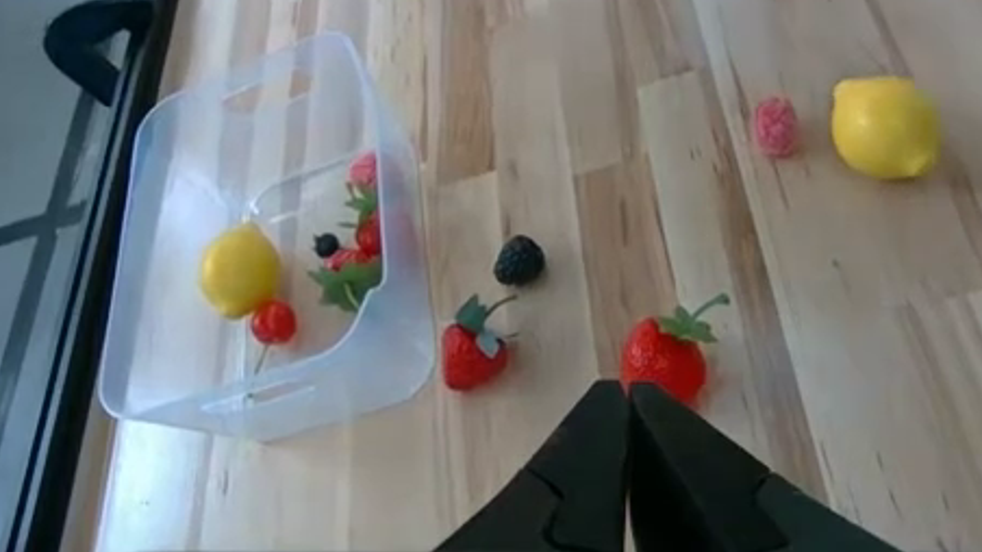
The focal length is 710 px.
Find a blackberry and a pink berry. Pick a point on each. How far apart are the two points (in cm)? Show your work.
Blackberry: pixel (520, 264), depth ≈ 35.0 cm
Pink berry: pixel (776, 122), depth ≈ 34.1 cm
Gap in the image plane ≈ 14.2 cm
Depth gap = 35.0 - 34.1 = 0.9 cm
Straight-line distance = √(gap in the image plane² + depth gap²) = √(14.2² + 0.9²) = 14.2 cm
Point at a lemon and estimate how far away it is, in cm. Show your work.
Position in the image: (883, 111)
Opposite edges: (833, 128), (939, 128)
Span in the image = 939 - 833 = 106 px
Physical span ≈ 4.5 cm
Depth = focal length · physical span / span in the image = 710 · 4.5 / 106 = 30.1 cm
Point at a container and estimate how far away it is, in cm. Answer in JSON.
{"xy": [250, 144], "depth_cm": 47.1}
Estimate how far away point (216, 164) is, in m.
0.47
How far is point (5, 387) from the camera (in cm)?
170.4
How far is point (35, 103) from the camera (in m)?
2.19
